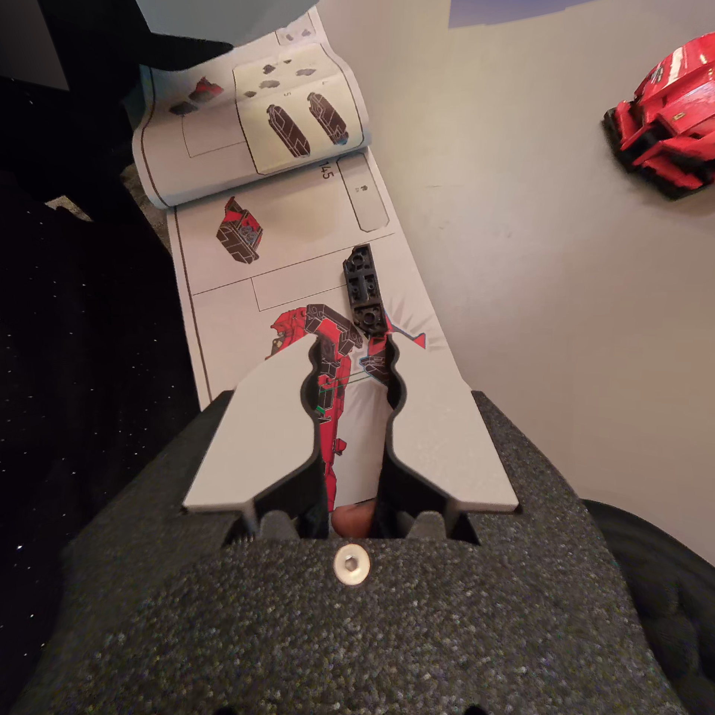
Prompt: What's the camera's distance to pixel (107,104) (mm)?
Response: 191 mm

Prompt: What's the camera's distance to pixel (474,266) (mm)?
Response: 157 mm

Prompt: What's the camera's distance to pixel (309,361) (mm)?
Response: 106 mm

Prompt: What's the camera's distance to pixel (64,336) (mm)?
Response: 159 mm

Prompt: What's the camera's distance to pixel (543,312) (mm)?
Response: 148 mm

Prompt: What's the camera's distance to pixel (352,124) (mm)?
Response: 160 mm

